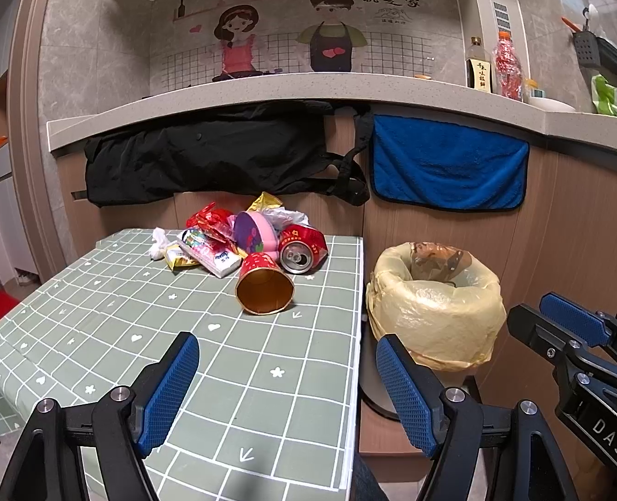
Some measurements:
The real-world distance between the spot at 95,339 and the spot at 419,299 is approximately 45.1 centimeters.
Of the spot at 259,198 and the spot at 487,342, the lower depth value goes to the spot at 487,342.
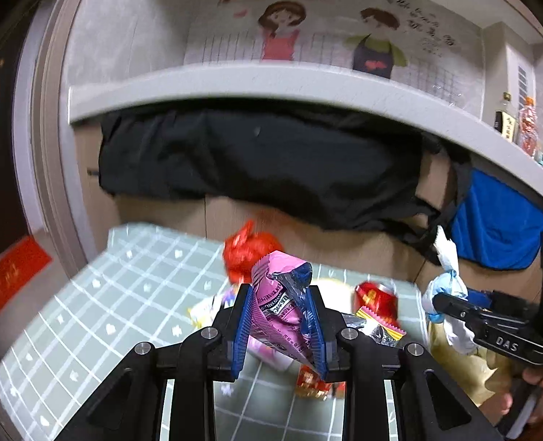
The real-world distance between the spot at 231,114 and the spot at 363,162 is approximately 21.5 centimeters.
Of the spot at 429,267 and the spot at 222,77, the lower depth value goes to the spot at 222,77.
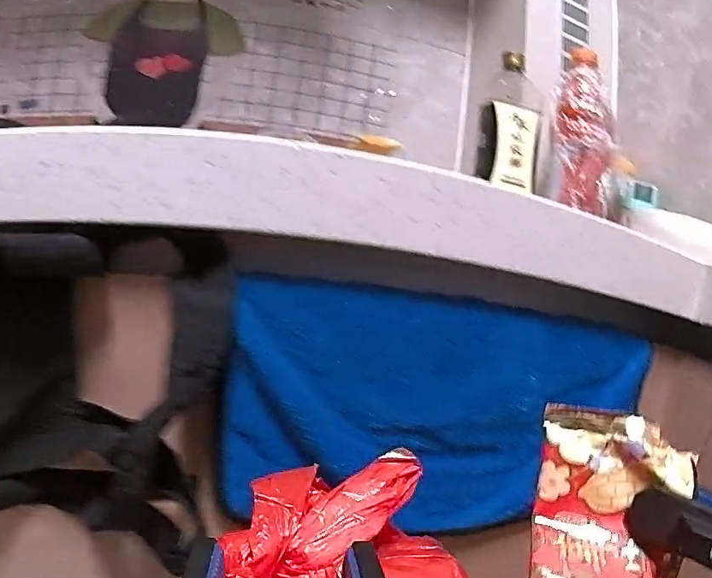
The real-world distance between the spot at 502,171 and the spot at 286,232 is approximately 47.8 centimeters.
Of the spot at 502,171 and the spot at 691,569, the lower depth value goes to the spot at 691,569.
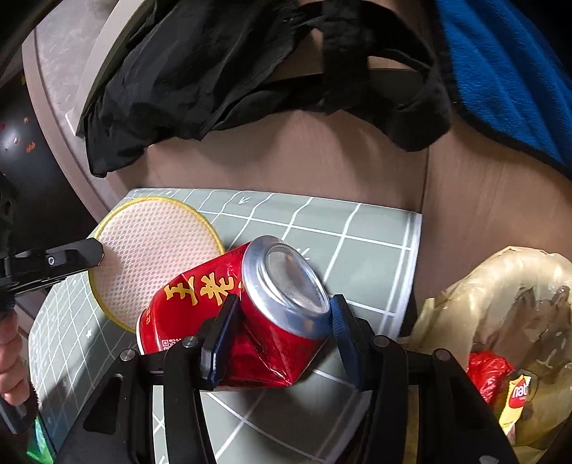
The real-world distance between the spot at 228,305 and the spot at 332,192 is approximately 14.9 centimeters.
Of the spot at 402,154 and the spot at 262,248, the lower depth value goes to the spot at 262,248.
